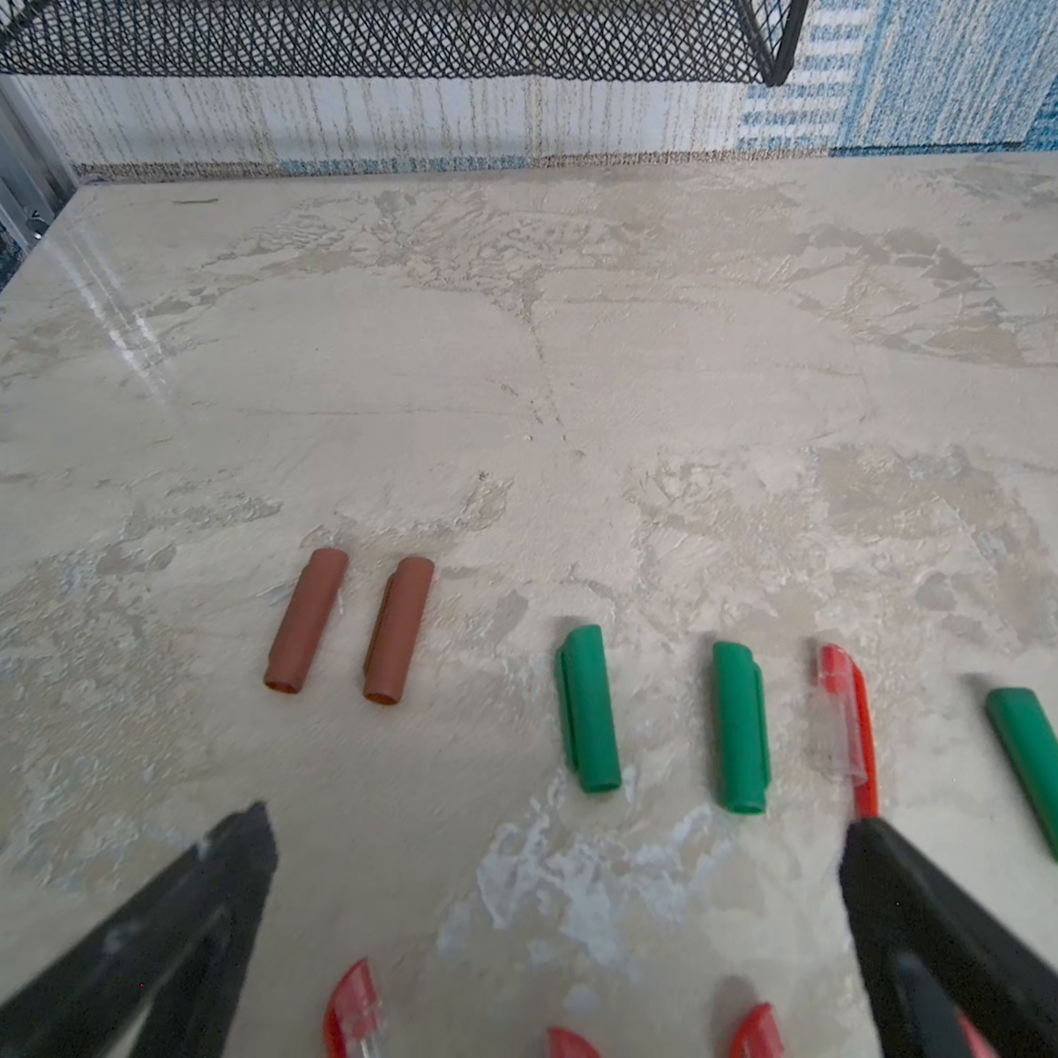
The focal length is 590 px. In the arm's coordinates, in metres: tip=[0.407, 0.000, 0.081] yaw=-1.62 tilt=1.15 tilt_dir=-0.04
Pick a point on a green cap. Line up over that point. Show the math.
Green cap: pixel (584, 689)
Going straight down, the gripper lands at: (551, 914)
Offset right in the picture ~ 0.010 m
Offset up in the picture ~ 0.050 m
Picture right, in the arm's axes = (cos(yaw), sin(yaw)) = (cos(-1.62), sin(-1.62)) = (-0.049, -0.999)
Picture up, in the arm's axes = (-sin(yaw), cos(yaw)) = (0.999, -0.049)
Move = offset right * picture right + offset up * picture up = 0.010 * (-0.049, -0.999) + 0.050 * (0.999, -0.049) = (0.049, -0.012) m
Target = tip + move = (0.407, 0.000) + (0.049, -0.012) = (0.456, -0.012) m
Distance to move = sqrt(0.049**2 + (-0.012)**2) = 0.050 m
Lined up before moving (within 0.02 m)? 0.050 >= 0.02, so no
